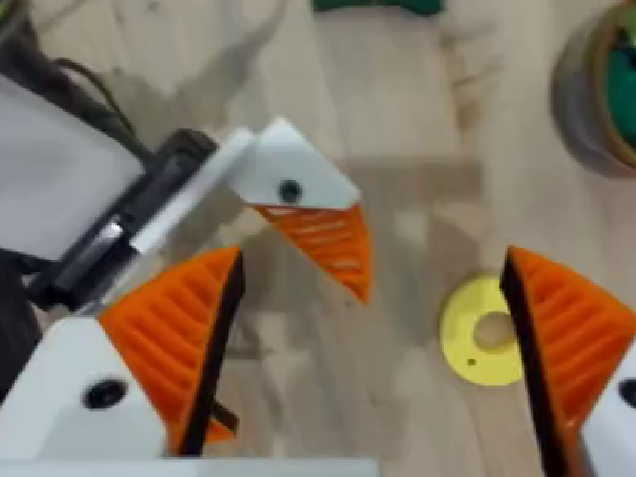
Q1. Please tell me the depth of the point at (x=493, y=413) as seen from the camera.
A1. 18.2 in

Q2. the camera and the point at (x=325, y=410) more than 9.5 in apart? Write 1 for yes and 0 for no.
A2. 1

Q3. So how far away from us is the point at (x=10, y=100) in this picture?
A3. 7.3 in

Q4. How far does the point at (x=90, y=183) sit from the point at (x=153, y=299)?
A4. 3.9 in

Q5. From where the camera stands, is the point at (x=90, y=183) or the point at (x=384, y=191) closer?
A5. the point at (x=90, y=183)

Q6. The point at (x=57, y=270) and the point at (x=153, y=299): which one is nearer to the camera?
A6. the point at (x=153, y=299)

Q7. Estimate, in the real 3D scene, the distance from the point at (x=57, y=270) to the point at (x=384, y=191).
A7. 10.2 in

